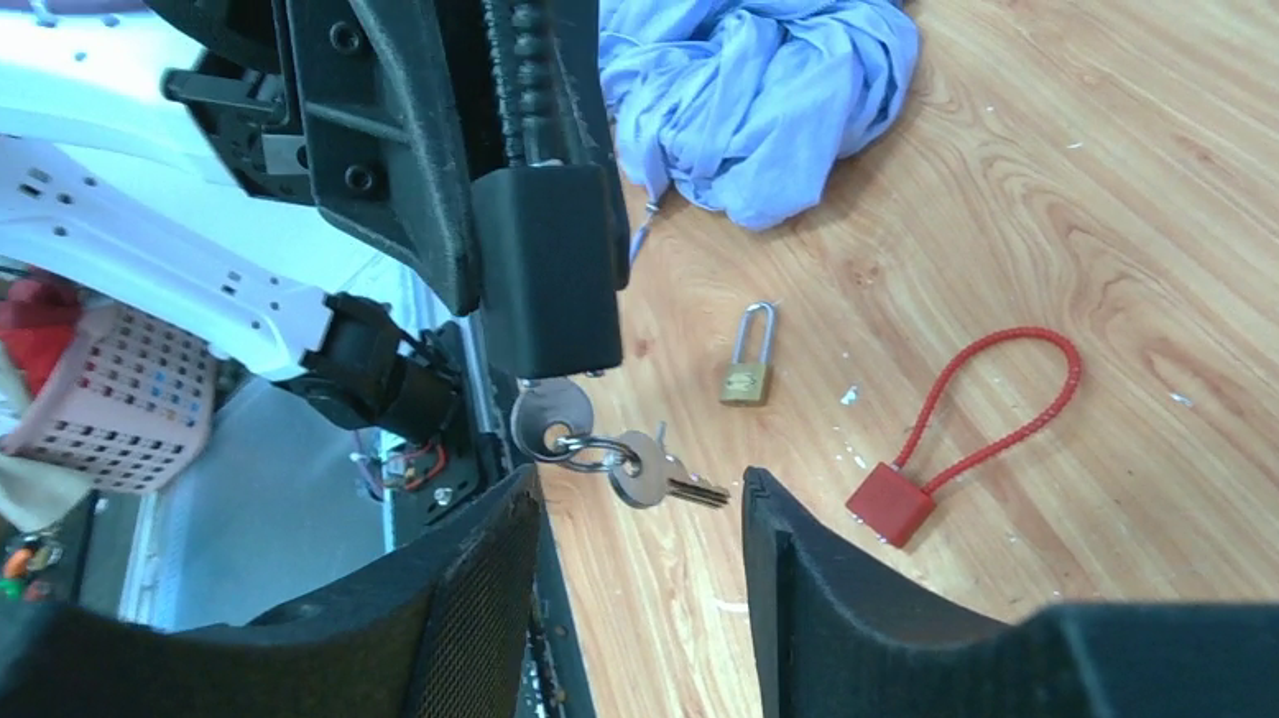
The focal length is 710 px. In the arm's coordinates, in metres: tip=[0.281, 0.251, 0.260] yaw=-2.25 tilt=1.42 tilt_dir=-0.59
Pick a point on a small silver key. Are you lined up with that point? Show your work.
Small silver key: pixel (646, 475)
Spot straight below the gripper: (931, 657)
Gap right in the image ~ 0.013 m, after correcting for the viewing angle (in raw pixels, the point is left of the landing spot)
Gap up in the image ~ -0.008 m, after correcting for the viewing angle (in raw pixels, the point is above the landing spot)
Image right, in the arm's axes = (cos(yaw), sin(yaw)) = (cos(-2.25), sin(-2.25)) = (-0.628, -0.778)
Image up, in the arm's axes = (-sin(yaw), cos(yaw)) = (0.778, -0.628)
Move = gap right * image right + gap up * image up = 0.013 * (-0.628, -0.778) + (-0.008) * (0.778, -0.628) = (-0.014, -0.005) m
Target = tip + move = (0.281, 0.251) + (-0.014, -0.005) = (0.267, 0.246) m
Length of the move = sqrt((-0.014)**2 + (-0.005)**2) = 0.015 m
Lined up (within 0.02 m)? 0.015 < 0.02, so yes
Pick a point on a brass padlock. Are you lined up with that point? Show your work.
Brass padlock: pixel (748, 373)
Spot straight below the gripper: (931, 657)
Gap right in the image ~ -0.081 m
Gap up in the image ~ 0.178 m
Image right, in the arm's axes = (cos(yaw), sin(yaw)) = (cos(-2.25), sin(-2.25)) = (-0.628, -0.778)
Image up, in the arm's axes = (-sin(yaw), cos(yaw)) = (0.778, -0.628)
Move = gap right * image right + gap up * image up = -0.081 * (-0.628, -0.778) + 0.178 * (0.778, -0.628) = (0.189, -0.049) m
Target = tip + move = (0.281, 0.251) + (0.189, -0.049) = (0.470, 0.202) m
Length of the move = sqrt(0.189**2 + (-0.049)**2) = 0.195 m
Lined up (within 0.02 m)? 0.195 >= 0.02, so no
